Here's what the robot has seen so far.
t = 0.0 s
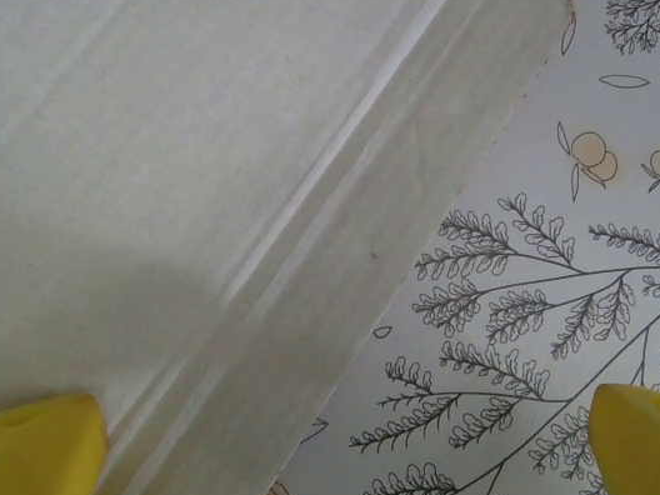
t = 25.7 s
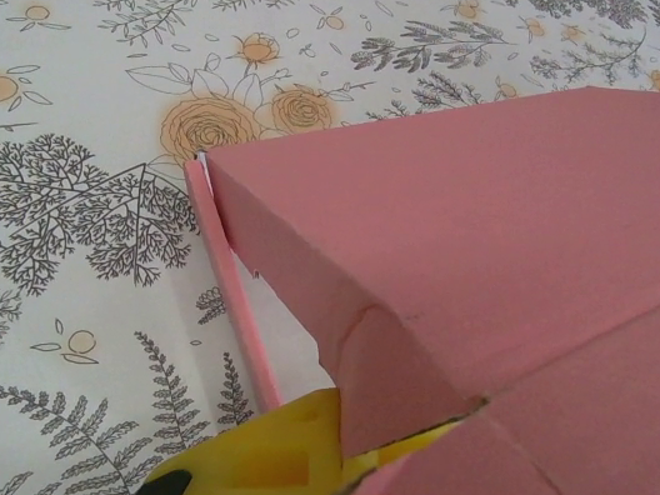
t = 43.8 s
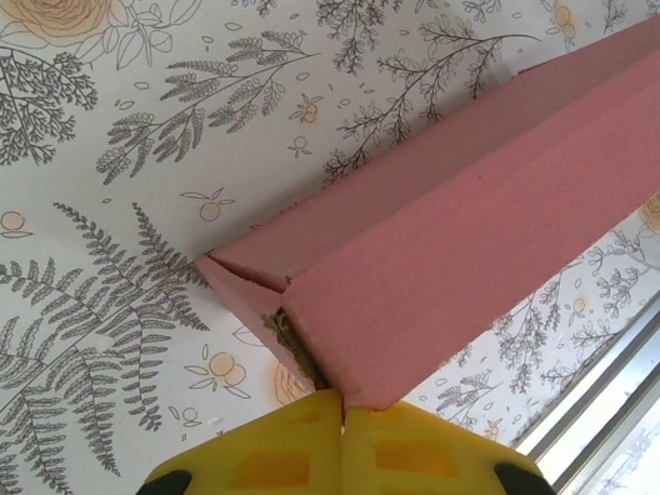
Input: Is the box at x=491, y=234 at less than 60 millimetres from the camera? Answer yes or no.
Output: no
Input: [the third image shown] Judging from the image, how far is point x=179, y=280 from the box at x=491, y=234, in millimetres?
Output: 146 millimetres
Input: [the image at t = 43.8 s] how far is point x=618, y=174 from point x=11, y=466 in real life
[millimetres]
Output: 226 millimetres
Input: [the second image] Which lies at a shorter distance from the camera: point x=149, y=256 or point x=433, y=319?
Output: point x=433, y=319
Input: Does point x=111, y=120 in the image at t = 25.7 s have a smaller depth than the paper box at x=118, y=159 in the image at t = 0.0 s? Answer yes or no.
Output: no
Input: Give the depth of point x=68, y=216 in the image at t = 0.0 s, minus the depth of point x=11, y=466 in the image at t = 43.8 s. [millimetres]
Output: -86 millimetres
